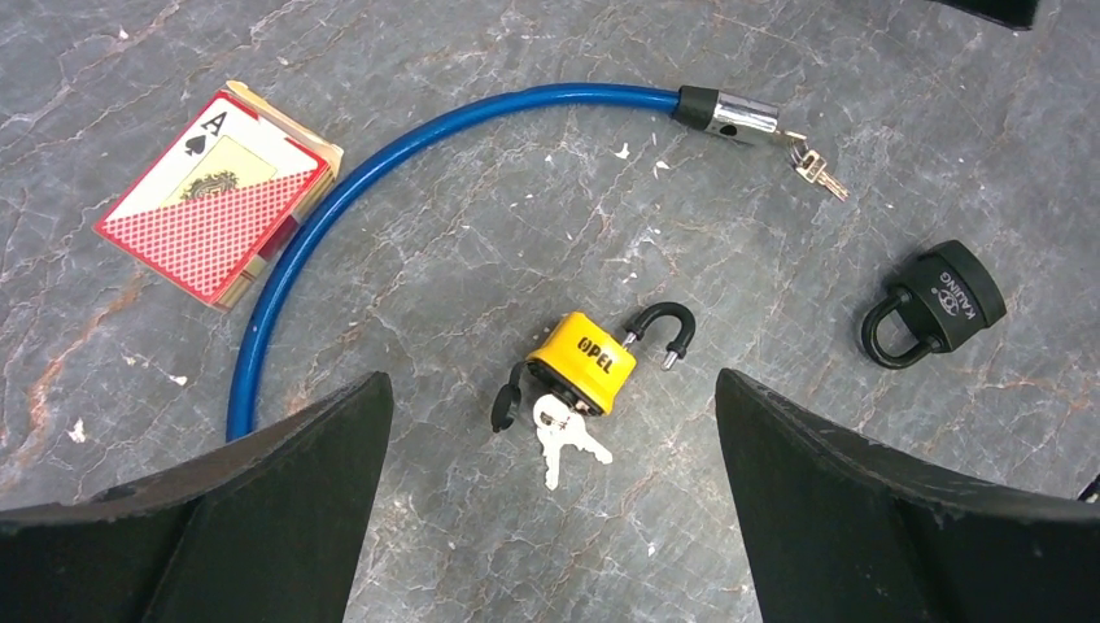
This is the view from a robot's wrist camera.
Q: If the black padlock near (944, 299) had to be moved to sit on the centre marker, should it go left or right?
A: left
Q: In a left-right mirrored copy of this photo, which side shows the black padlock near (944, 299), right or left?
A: left
